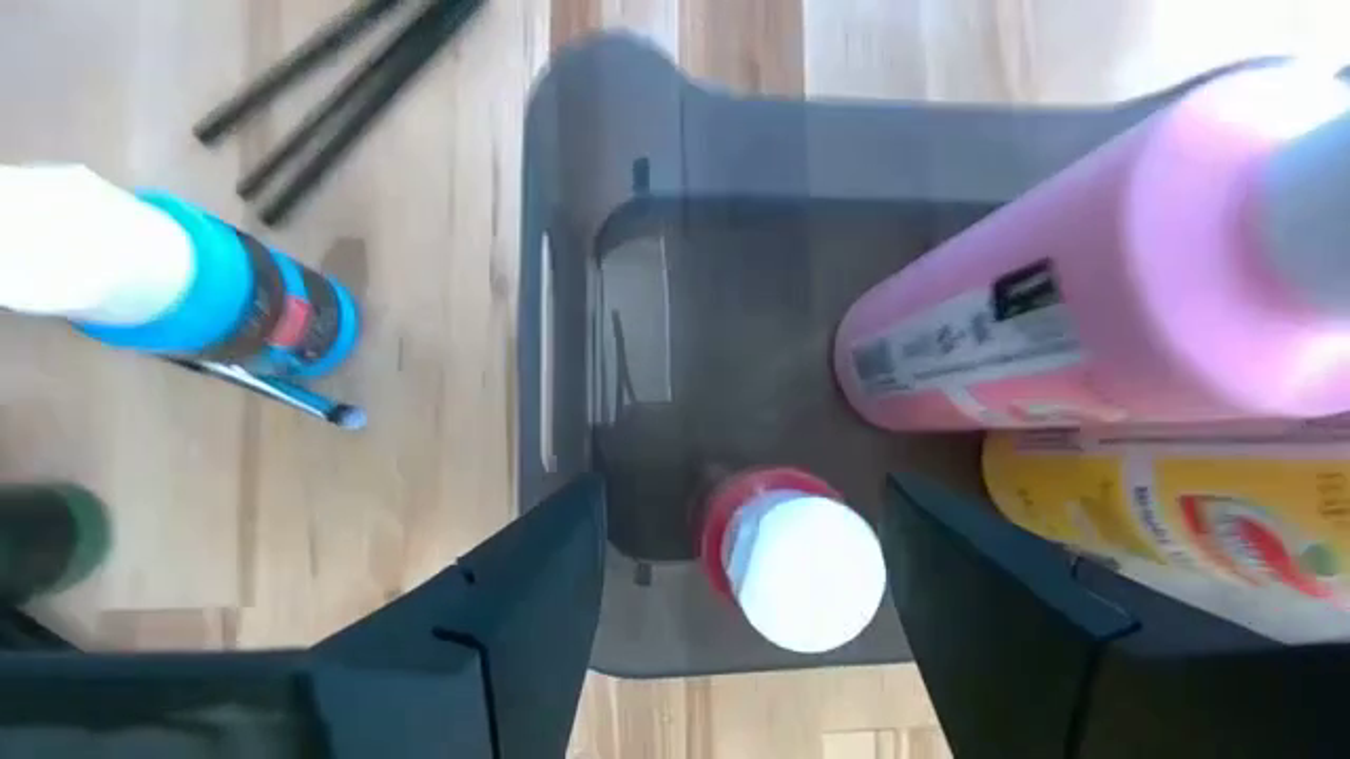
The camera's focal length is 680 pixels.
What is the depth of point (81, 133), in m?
0.215
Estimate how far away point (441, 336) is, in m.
0.220
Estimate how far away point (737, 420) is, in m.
0.225
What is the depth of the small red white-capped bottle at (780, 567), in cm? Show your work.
Real span: about 2.6 cm
Edge pixels: (739, 608), (844, 504)
Span in pixels = sqrt((844 - 739)^2 + (608 - 504)^2) = 148 px
Depth = focal length * real span / span in pixels = 680 * 2.6 / 148 = 11.9 cm
